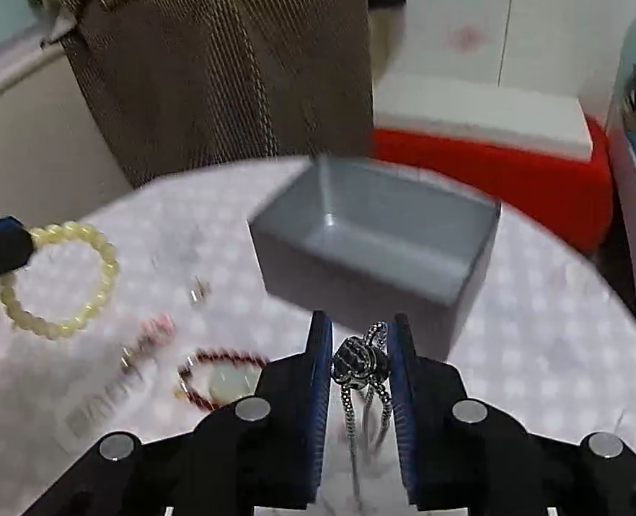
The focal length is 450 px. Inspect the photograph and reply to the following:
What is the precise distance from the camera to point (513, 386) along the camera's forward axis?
254 millimetres

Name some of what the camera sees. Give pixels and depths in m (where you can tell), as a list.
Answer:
- small earring [198,290]: 0.339 m
- jade pendant [220,381]: 0.276 m
- silver chain necklace [358,366]

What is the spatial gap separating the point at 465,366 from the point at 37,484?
0.298m

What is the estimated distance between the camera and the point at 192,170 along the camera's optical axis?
87.0cm

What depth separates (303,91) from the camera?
32.27 inches

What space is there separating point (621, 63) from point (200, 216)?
128.6 centimetres

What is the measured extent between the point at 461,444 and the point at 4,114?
93.4 centimetres

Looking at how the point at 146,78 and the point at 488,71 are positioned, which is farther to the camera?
the point at 488,71

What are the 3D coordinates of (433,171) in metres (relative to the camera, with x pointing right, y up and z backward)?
(0.311, 0.232, -1.155)

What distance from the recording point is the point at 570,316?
28.3 cm

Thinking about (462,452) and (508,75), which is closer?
(462,452)

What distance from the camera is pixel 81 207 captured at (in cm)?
94.1

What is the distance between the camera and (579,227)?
1.095 metres

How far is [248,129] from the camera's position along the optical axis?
0.731 metres

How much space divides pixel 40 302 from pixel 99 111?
71.2cm

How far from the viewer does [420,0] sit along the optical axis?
3.760 ft

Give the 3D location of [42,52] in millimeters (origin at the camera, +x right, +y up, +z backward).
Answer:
(-591, 408, -732)

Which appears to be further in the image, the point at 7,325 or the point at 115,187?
the point at 115,187
